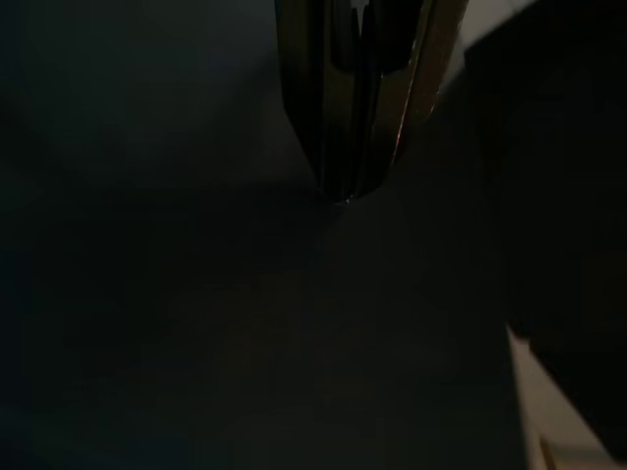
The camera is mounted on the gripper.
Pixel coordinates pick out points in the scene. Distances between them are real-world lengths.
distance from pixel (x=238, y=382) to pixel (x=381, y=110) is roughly 2.4 inches
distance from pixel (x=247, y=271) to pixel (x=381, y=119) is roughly 1.8 inches
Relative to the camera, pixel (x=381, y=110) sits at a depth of 2.7 inches.
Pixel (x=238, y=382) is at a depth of 3.3 inches.
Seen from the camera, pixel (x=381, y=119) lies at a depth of 2.8 inches.
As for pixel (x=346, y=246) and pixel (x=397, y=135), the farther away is pixel (x=346, y=246).
